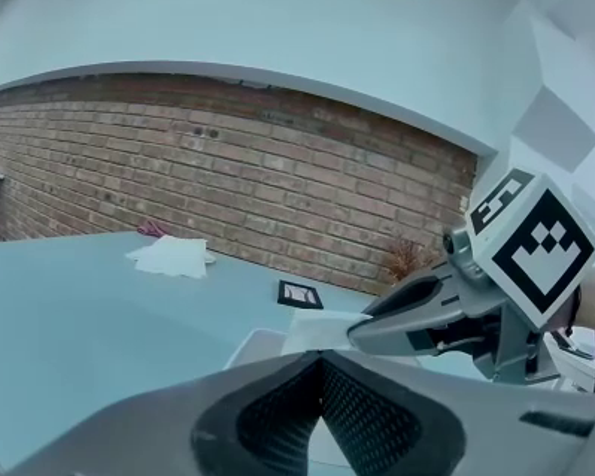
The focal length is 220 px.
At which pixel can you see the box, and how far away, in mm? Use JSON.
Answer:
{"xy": [260, 348], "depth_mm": 244}

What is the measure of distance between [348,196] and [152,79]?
1.036 m

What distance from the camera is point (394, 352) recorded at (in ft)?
0.517

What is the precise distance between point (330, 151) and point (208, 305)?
0.670m

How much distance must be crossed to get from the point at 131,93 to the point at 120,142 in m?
0.247

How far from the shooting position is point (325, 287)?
2.530 ft

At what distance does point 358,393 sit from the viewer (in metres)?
0.072

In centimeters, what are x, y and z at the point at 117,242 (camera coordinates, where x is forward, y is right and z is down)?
(59.3, -54.8, 1.2)

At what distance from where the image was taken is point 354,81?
65.5 cm

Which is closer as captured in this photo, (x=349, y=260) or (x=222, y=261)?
(x=222, y=261)

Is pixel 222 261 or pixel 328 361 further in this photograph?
pixel 222 261

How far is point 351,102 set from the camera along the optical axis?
73.2cm

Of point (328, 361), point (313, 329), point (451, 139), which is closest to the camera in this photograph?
point (328, 361)

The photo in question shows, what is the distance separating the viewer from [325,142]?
2.646ft

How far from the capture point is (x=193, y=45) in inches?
26.76

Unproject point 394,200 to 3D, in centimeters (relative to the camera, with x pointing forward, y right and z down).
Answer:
(80.4, 36.7, -14.4)

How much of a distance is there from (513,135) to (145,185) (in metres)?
1.456

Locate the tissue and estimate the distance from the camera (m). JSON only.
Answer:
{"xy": [316, 329], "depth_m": 0.191}

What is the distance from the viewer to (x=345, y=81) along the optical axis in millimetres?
657
